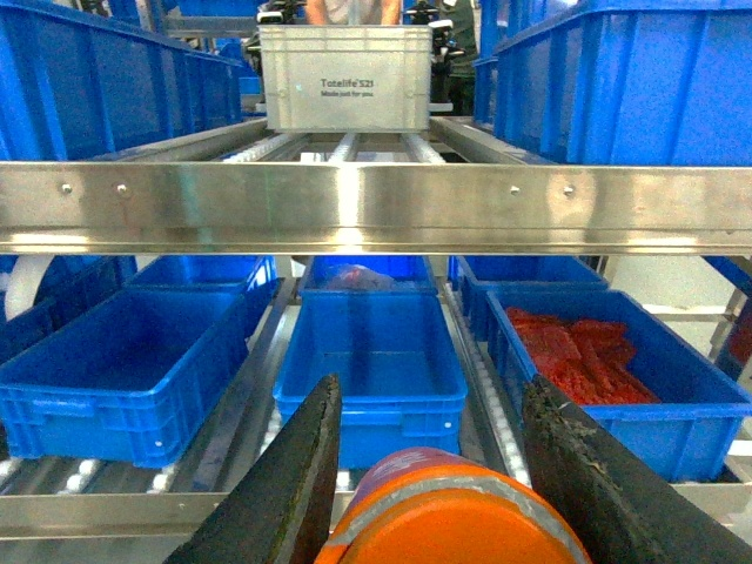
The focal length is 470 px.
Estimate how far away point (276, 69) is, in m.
1.06
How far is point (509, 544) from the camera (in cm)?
6.4
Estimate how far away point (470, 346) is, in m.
1.21
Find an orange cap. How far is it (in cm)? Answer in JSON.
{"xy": [452, 511], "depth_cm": 6.5}
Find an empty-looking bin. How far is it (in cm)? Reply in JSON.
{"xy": [375, 354], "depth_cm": 117.5}
